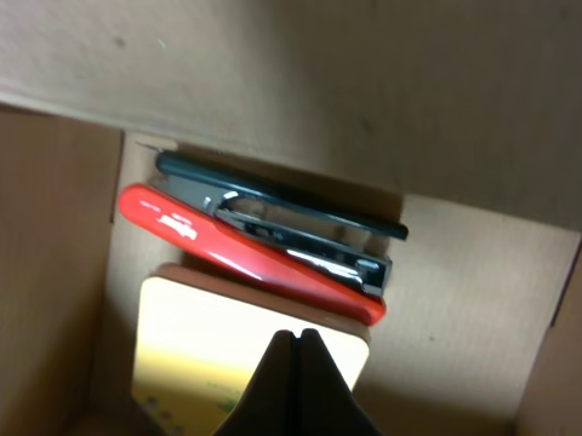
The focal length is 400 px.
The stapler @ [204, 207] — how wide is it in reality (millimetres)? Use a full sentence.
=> The breadth of the stapler @ [204, 207] is about 34 millimetres.
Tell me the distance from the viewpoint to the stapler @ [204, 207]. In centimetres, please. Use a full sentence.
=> The stapler @ [204, 207] lies at roughly 14.3 centimetres from the camera.
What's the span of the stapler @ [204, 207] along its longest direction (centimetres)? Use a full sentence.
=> The span of the stapler @ [204, 207] along its longest direction is 9.8 centimetres.
